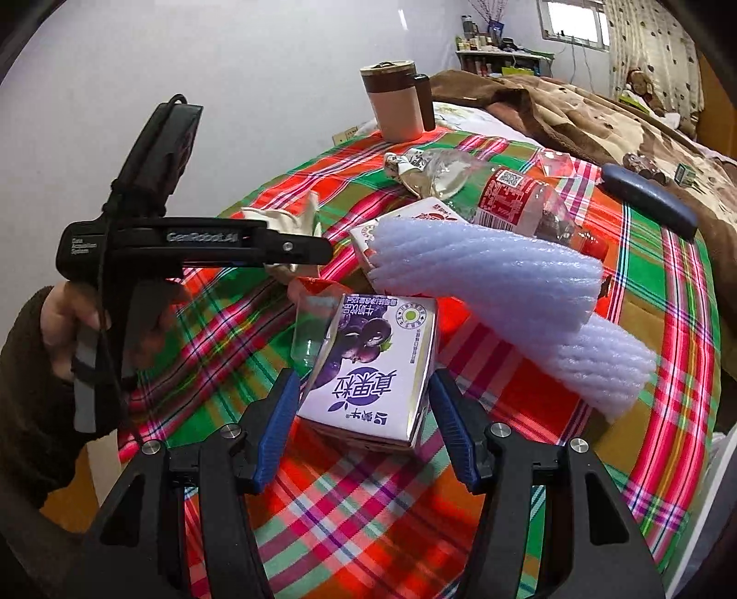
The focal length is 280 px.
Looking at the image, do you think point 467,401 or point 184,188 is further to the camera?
point 184,188

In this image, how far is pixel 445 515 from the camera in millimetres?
92

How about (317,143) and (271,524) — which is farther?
(317,143)

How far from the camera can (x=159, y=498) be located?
0.144ft

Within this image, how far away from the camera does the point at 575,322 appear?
9.0 cm

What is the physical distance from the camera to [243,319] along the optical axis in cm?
19.2

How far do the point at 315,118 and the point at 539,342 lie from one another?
1.405 m

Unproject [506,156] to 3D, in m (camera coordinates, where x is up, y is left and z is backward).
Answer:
(0.185, -0.181, -0.283)

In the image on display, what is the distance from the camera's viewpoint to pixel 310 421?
10.9 centimetres

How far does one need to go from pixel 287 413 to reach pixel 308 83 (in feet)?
4.667

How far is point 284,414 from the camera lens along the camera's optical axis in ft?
0.300

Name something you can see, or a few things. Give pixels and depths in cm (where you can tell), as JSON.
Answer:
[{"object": "dark blue case", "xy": [650, 198]}, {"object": "paper bag", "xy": [286, 226]}, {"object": "brown blanket", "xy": [576, 115]}, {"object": "strawberry carton", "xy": [424, 209], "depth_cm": 16.2}, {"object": "foam netting", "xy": [530, 295], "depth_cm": 9.6}, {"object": "purple milk carton", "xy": [373, 364], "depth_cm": 11.6}]

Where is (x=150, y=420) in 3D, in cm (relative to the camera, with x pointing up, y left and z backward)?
(-8.4, 15.4, -15.3)

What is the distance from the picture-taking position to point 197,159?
87.9 cm

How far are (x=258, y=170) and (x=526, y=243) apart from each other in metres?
1.260

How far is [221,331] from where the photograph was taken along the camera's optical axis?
19.0 centimetres

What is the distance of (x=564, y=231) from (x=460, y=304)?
8.0 cm
